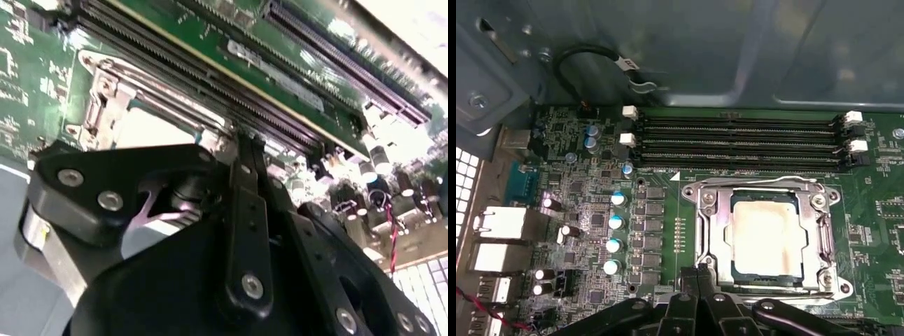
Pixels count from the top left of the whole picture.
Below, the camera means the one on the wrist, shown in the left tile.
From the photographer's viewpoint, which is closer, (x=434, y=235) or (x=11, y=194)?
(x=434, y=235)

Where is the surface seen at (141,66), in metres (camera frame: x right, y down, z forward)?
(-0.039, -0.048, 0.132)

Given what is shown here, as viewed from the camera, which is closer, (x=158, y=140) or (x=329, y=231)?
(x=329, y=231)

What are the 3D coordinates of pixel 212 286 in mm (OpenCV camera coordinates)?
(-2, 29, 66)

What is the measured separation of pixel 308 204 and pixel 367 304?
4.4cm

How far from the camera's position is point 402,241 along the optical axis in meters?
0.174

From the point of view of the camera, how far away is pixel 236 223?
0.259ft

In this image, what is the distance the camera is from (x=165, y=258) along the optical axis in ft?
0.220

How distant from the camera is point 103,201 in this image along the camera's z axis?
7.1cm

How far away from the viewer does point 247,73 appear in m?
0.101

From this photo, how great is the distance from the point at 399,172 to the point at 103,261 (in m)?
0.163

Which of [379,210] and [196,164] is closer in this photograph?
[196,164]

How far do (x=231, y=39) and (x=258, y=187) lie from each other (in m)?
0.061

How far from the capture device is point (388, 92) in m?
0.116

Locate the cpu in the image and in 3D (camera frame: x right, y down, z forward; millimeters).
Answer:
[151,129], at (-40, -21, 154)

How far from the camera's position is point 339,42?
0.110m

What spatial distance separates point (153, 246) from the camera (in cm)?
6.9

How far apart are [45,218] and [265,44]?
103 millimetres
